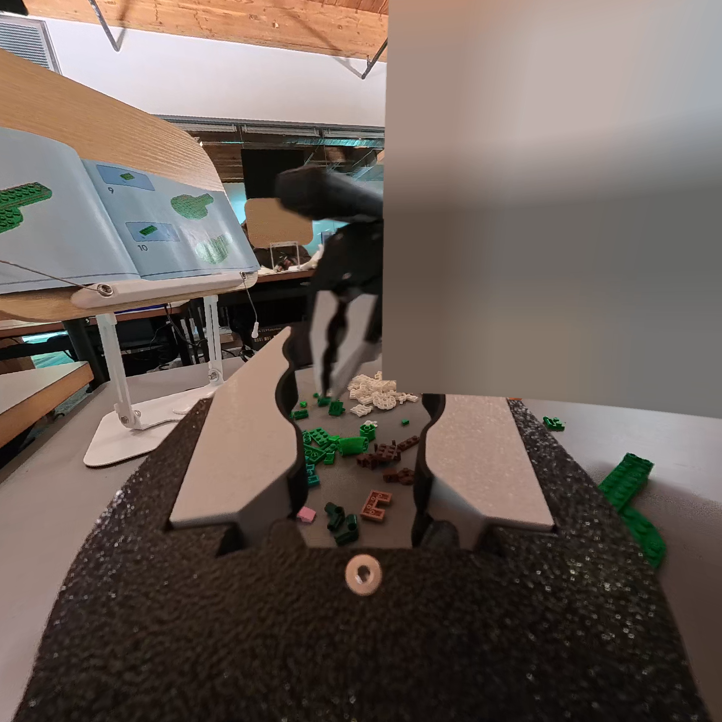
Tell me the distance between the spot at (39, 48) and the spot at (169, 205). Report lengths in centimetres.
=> Straight line: 405.1 centimetres.
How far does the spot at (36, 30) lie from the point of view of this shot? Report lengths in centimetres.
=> Roughly 250.3 centimetres from the viewpoint.
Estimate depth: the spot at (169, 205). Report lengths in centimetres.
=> Around 37.2 centimetres.
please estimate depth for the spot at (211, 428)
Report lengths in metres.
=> Roughly 0.081 metres from the viewpoint.
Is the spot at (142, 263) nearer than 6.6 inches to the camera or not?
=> No
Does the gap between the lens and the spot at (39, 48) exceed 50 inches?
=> Yes
